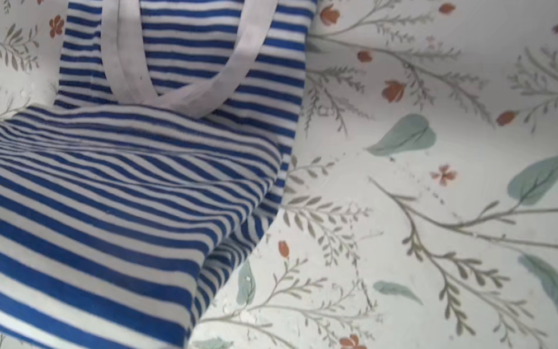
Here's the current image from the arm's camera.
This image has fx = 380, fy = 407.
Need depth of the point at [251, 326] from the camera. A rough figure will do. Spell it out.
Twenty-four centimetres
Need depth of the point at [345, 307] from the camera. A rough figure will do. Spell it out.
Twenty-four centimetres
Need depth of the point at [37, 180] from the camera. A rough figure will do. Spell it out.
Thirteen centimetres
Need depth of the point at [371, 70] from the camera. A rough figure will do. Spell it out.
Twenty-four centimetres
